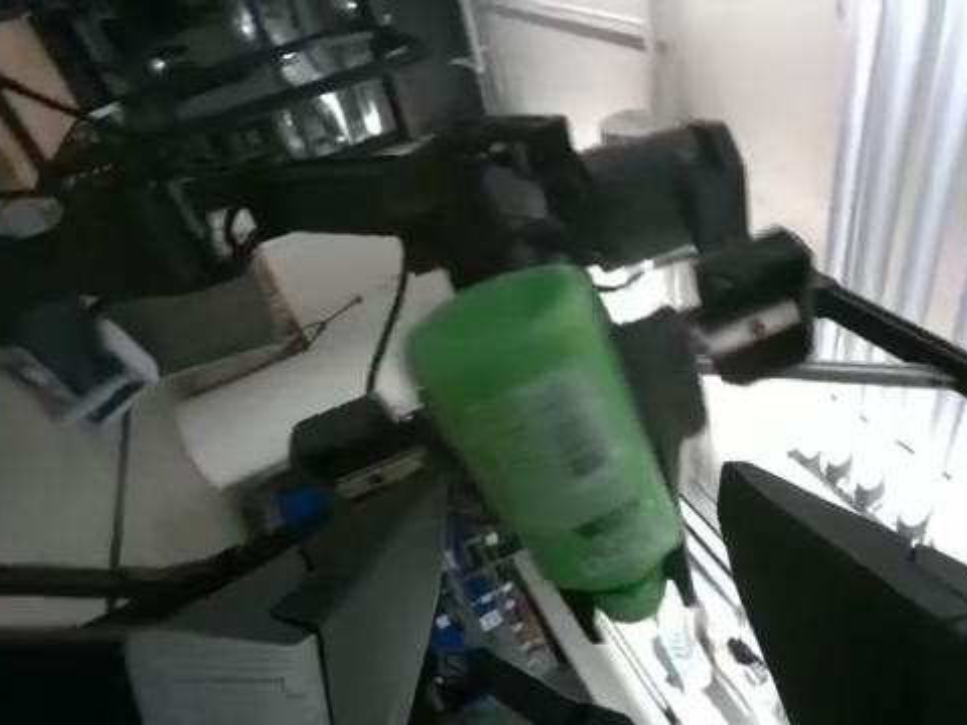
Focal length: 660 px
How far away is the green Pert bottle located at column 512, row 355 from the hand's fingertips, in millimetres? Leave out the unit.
26

